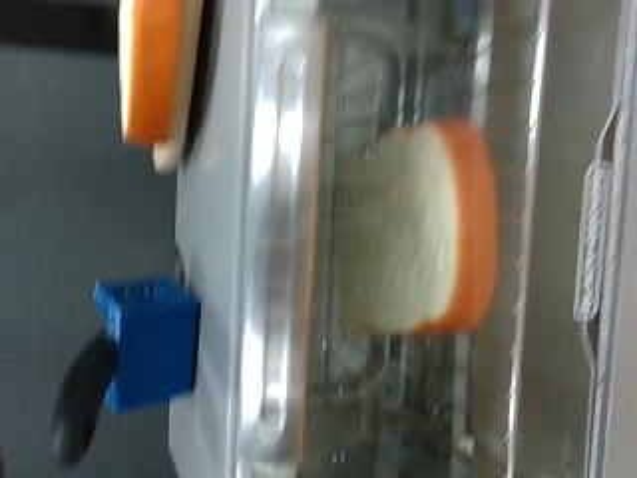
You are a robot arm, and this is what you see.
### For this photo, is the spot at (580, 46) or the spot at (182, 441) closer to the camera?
The spot at (580, 46)

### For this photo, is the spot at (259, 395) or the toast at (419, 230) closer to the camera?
The spot at (259, 395)

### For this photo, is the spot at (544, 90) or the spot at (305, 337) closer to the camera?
The spot at (305, 337)

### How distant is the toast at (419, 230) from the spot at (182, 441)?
18.9 centimeters

